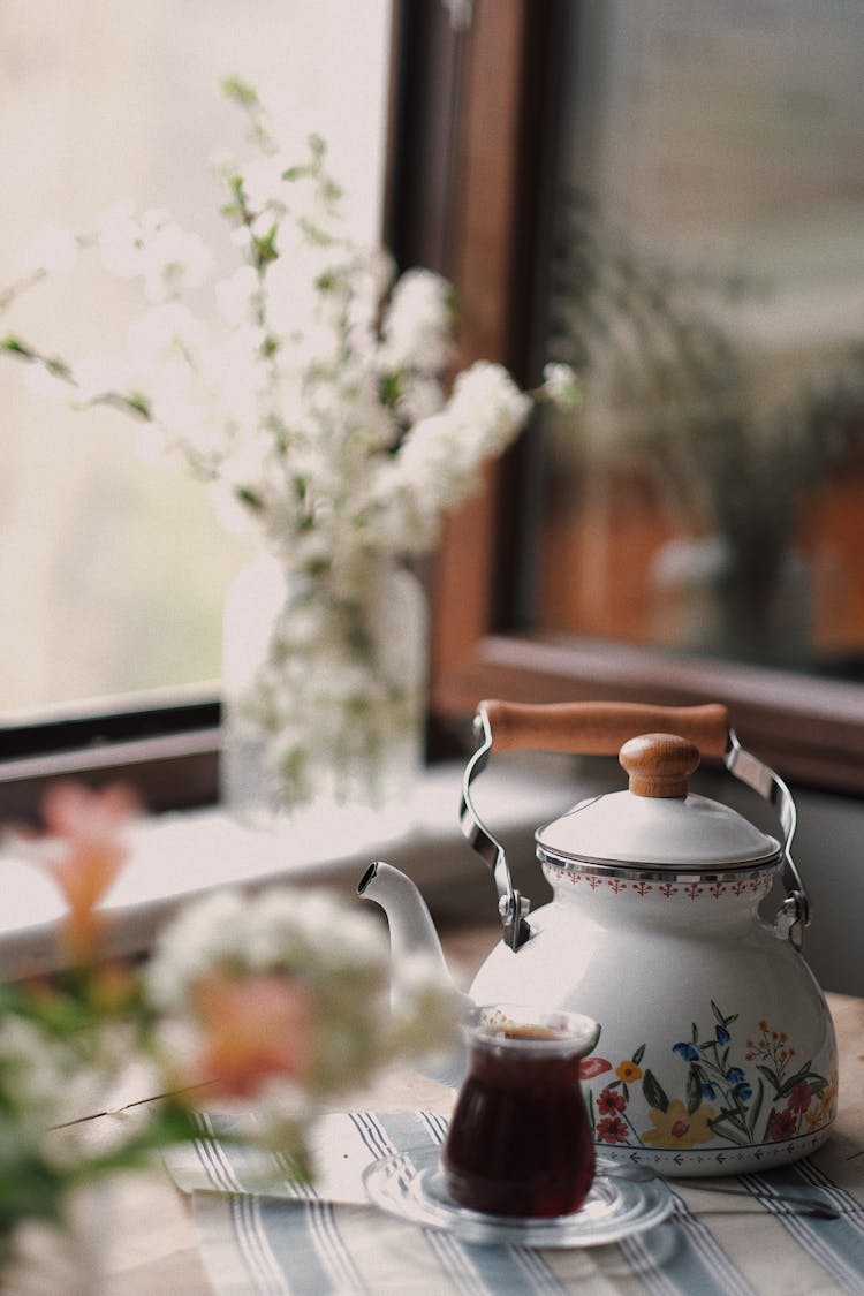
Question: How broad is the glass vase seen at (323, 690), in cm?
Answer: about 12.6cm

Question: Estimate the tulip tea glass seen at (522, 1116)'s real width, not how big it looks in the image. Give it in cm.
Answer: about 5.2cm

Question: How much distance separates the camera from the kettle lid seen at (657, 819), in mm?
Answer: about 1082mm

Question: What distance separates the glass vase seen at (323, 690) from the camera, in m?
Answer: about 1.523m

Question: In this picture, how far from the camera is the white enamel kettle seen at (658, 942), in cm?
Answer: about 107.2cm

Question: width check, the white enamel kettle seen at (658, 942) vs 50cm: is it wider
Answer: no

